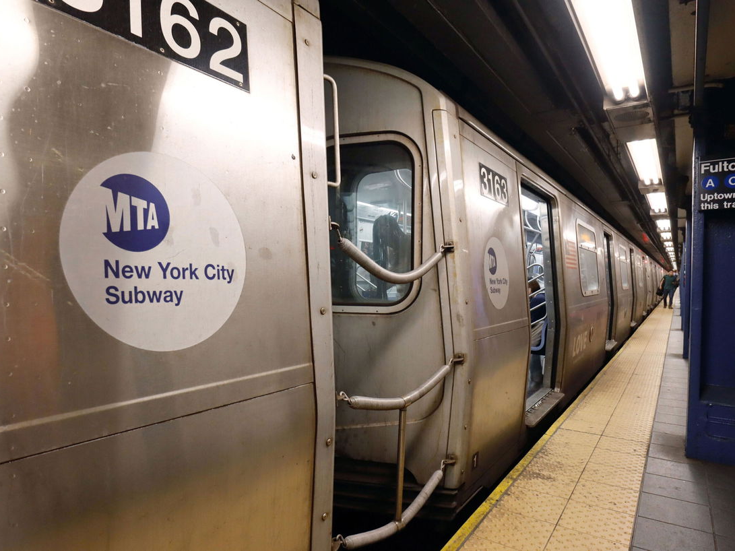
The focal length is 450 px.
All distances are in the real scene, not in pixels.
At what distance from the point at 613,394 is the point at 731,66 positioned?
133 inches

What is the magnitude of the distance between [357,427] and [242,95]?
1.95 metres

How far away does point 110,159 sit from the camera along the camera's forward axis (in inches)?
39.8

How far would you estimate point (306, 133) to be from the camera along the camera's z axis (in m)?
1.55

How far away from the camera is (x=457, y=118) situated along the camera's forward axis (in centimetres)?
265

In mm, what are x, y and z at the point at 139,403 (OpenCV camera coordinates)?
(-521, 294, 1040)

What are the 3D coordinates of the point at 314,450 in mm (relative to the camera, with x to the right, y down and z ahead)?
(-177, 587, 1510)

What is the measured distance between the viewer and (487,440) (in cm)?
289

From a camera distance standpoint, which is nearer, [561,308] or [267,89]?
[267,89]

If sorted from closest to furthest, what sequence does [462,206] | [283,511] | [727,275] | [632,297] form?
[283,511]
[462,206]
[727,275]
[632,297]

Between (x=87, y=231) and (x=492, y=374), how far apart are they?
2.46 m

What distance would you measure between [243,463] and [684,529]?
248 cm

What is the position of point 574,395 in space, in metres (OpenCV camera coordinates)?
(2.54, 1.47, 5.46)

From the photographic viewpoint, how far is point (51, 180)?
3.00 feet

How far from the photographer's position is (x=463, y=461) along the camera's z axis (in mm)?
2525

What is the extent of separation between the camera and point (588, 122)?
15.3 feet

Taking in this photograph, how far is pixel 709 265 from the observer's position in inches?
130

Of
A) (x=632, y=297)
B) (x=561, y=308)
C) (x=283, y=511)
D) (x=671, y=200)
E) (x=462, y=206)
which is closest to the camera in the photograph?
(x=283, y=511)

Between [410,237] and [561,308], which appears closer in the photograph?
[410,237]

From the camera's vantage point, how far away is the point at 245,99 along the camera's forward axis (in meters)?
1.35

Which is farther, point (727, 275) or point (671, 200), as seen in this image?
point (671, 200)

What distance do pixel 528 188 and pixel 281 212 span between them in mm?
3287

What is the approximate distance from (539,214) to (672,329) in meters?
9.48
